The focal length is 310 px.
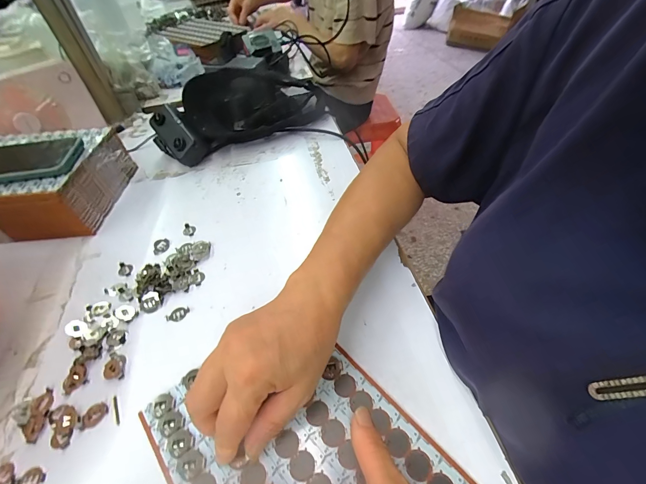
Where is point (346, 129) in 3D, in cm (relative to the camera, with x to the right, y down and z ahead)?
(8.2, -39.8, 111.4)

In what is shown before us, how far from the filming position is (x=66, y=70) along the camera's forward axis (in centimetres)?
52.4

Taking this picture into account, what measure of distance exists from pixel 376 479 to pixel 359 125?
43.39 inches

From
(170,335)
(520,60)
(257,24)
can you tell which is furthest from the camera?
(257,24)

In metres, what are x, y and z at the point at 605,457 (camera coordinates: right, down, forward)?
(0.134, 0.102, 0.149)

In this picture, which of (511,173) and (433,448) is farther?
(511,173)

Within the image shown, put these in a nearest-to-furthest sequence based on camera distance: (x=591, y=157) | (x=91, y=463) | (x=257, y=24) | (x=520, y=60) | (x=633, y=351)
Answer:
1. (x=633, y=351)
2. (x=591, y=157)
3. (x=520, y=60)
4. (x=91, y=463)
5. (x=257, y=24)

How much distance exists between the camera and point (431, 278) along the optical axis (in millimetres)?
1226

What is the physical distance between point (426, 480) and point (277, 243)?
0.260m

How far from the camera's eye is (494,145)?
24.5 cm

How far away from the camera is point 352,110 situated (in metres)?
1.061

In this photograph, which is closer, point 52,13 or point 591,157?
point 591,157

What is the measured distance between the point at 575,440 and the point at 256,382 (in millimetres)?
178

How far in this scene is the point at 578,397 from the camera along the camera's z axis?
163mm

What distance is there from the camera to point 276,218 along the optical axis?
0.410 meters

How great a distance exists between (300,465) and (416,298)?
174 mm

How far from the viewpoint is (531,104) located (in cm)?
21.4

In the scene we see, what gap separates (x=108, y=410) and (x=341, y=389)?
0.644 ft

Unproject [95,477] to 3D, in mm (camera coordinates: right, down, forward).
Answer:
(-171, 177, 233)

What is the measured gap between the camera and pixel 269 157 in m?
0.499

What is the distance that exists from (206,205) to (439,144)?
1.005 ft

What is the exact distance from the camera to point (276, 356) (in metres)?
0.209

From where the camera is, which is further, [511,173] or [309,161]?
[309,161]
